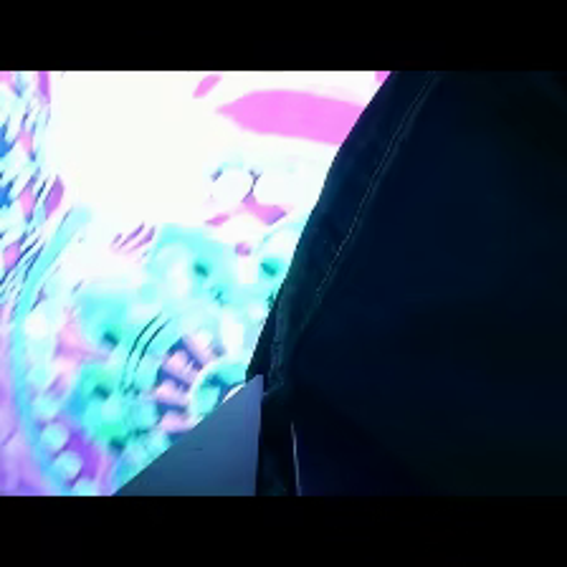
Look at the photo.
**Question:** What's the camera's distance to the spot at pixel [77, 378] in cm?
**Answer:** approximately 37.2 cm

**Question:** What's the camera's distance to the spot at pixel [254, 186] in cm?
**Answer:** approximately 31.3 cm

**Question:** What's the camera's distance to the spot at pixel [221, 234] in cm?
**Answer:** approximately 32.4 cm

**Question:** What's the camera's distance to the spot at pixel [62, 89] in cm?
**Answer:** approximately 32.6 cm

